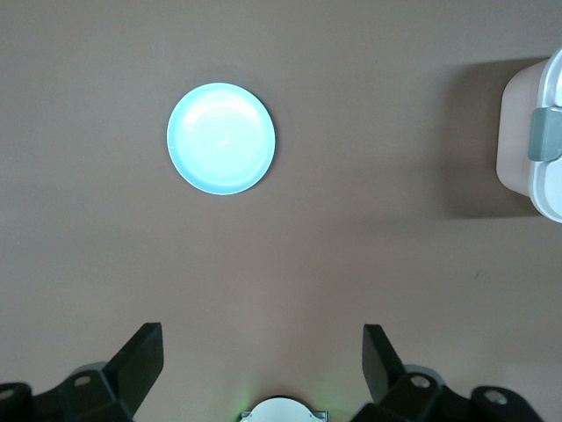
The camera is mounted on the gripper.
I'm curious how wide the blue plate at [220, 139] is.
For the blue plate at [220, 139], the width is 18.6 centimetres.
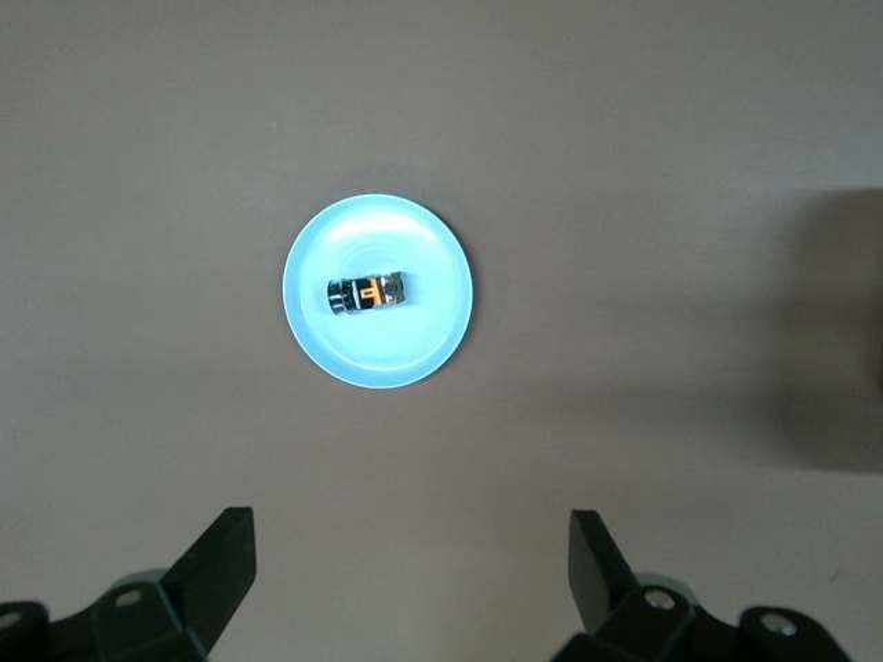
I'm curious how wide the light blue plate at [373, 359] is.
For the light blue plate at [373, 359], the width is 18.6 centimetres.
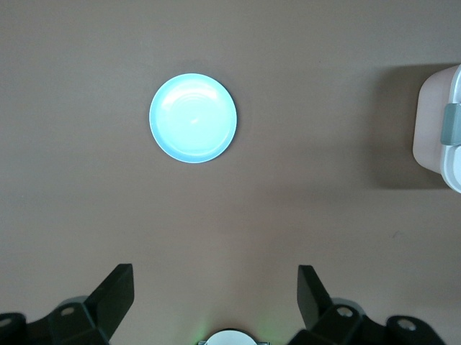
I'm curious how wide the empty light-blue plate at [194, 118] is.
For the empty light-blue plate at [194, 118], the width is 18.6 centimetres.
